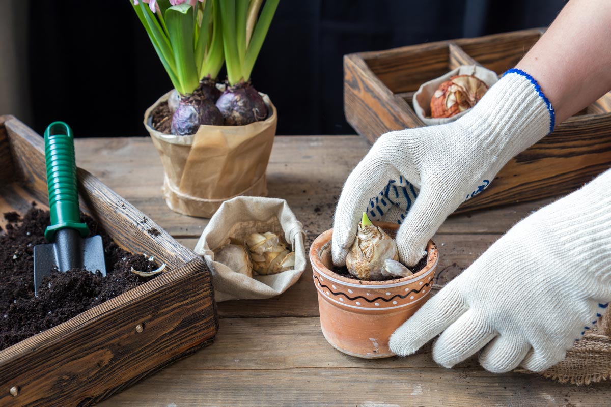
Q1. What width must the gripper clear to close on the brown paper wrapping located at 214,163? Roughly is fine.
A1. approx. 112 mm

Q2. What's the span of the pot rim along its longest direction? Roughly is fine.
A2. approx. 92 mm

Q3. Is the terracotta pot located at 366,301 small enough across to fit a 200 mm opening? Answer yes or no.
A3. yes

